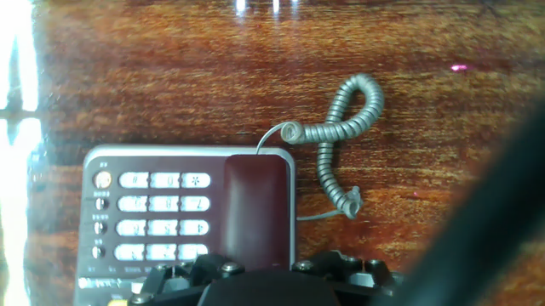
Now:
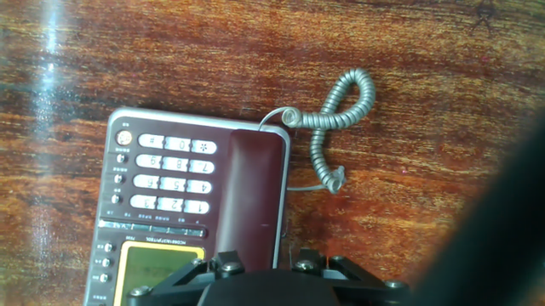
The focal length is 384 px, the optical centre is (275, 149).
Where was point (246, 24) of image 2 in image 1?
[230, 40]
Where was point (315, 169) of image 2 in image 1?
[326, 192]
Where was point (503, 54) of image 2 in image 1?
[516, 42]
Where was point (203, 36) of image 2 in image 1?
[184, 59]
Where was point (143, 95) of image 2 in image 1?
[123, 131]
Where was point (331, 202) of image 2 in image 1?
[349, 230]
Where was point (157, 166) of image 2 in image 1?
[143, 208]
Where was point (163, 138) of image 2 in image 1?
[148, 175]
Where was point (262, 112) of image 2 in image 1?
[259, 135]
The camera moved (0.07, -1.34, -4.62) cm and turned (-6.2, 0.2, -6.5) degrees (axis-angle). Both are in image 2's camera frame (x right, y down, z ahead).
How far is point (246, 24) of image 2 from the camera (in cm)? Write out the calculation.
In image 1: (230, 40)
Lens distortion: small
Corrected for the turn = (230, 40) rotated by (6.2, -0.2, 6.5) degrees = (242, -11)
Shift in y = -11 - 24 = -35 px
Pixels from centre = -11 - 149 = -160 px
Depth = (focal length * move down - pixels from centre * move ahead) / shift = (384 * (-1.34) - (-160) * (-4.62)) / (-35) = (-514.56 - 739.2) / (-35) = -1253.76 / (-35) = 35.8 cm
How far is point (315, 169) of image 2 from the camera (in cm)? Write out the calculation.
In image 1: (326, 192)
Lens distortion: small
Corrected for the turn = (326, 192) rotated by (6.2, -0.2, 6.5) degrees = (321, 156)
Shift in y = 156 - 169 = -13 px
Pixels from centre = 156 - 149 = 7 px
Depth = (focal length * move down - pixels from centre * move ahead) / shift = (384 * (-1.34) - 7 * (-4.62)) / (-13) = (-514.56 - (-32.34)) / (-13) = -482.22 / (-13) = 37.1 cm
